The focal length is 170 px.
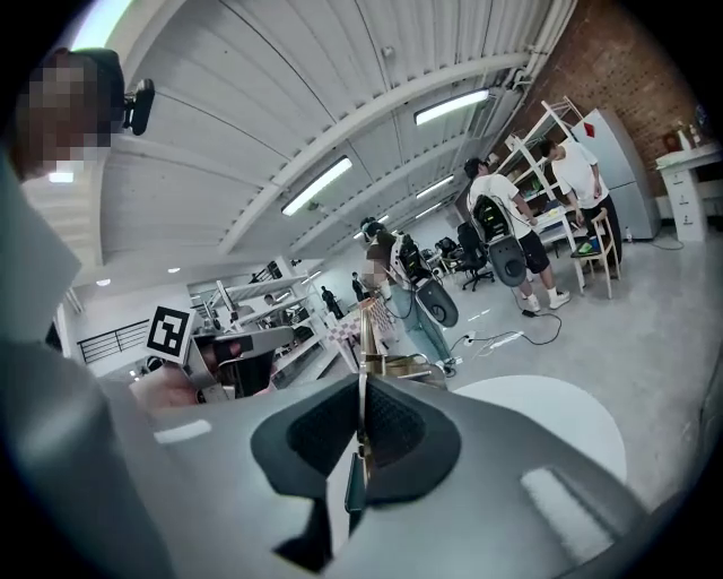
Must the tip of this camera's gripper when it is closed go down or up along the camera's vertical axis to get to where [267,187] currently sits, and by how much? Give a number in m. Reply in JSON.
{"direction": "up", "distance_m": 1.407}

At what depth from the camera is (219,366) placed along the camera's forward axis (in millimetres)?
174

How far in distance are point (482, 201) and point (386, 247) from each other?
89.0 cm

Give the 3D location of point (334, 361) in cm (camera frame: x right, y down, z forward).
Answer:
(-49.8, 137.6, 312.4)

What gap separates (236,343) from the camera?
0.18m

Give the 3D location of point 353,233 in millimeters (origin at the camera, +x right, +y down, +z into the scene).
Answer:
(-237, -1714, 5019)

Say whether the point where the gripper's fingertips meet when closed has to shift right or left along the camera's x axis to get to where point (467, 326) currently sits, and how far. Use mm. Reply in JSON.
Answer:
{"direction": "right", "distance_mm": 1287}

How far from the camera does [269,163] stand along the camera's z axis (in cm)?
159.9

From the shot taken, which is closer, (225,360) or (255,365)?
(225,360)

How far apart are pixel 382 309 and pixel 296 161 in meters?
2.29

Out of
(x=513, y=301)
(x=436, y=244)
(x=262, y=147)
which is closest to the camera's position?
(x=262, y=147)

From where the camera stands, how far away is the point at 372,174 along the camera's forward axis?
2906 millimetres

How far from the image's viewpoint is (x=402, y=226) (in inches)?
210.65

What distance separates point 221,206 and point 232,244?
2.383 ft

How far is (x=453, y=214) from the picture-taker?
15.366 feet

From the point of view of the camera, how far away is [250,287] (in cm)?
220.7

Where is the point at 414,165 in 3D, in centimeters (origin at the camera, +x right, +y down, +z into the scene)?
(108.9, -254.5, 295.3)

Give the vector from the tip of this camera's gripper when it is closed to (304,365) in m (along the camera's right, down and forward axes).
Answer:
(-1.128, 1.476, 3.070)

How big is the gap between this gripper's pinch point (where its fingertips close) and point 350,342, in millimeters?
2245

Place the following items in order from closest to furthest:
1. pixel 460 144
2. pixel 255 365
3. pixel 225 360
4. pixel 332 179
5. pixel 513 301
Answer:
pixel 225 360
pixel 255 365
pixel 513 301
pixel 332 179
pixel 460 144

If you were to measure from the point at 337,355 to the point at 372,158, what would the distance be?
3.70 meters

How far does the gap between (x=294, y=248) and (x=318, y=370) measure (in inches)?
114.15

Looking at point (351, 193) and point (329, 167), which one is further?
point (351, 193)

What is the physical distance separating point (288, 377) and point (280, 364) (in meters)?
0.96

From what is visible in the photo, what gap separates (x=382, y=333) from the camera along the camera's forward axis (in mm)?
2070

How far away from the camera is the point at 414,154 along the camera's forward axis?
276.7cm
